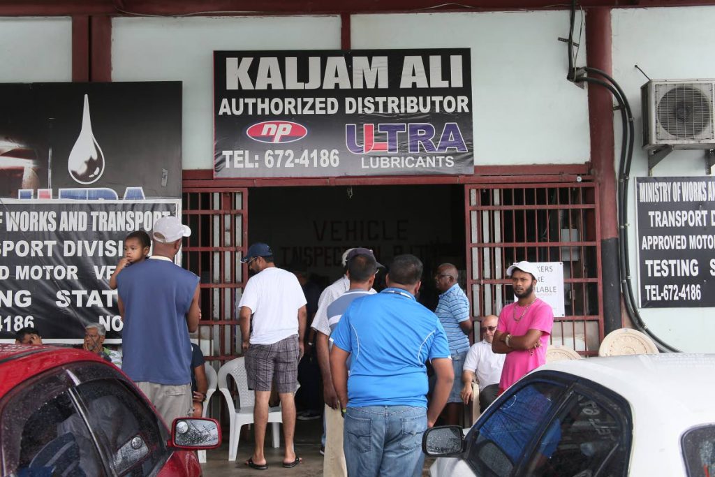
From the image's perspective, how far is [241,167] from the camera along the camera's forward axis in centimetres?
639

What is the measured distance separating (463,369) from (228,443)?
2245 millimetres

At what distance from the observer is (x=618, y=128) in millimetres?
6469

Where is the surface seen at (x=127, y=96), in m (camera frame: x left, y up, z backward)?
(2.12, 1.31, -6.40)

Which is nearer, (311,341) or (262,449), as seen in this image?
(262,449)

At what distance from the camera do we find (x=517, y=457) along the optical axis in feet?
7.93

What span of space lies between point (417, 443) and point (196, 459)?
1025 mm

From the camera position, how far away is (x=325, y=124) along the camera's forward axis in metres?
6.42

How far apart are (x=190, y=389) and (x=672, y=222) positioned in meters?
4.60

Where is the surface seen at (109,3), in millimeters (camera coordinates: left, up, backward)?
(2292, 2167, -6418)

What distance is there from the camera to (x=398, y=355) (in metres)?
3.32

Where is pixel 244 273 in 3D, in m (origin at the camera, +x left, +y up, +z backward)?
(1.05, -0.33, -6.49)

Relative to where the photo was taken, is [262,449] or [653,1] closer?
[262,449]

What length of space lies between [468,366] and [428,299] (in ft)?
9.81

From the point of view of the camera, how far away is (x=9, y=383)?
185cm

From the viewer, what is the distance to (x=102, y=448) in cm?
221

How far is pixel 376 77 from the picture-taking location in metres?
6.45

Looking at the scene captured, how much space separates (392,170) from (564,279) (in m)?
1.89

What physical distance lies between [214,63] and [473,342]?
3.54 meters

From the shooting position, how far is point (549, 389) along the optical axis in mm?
2496
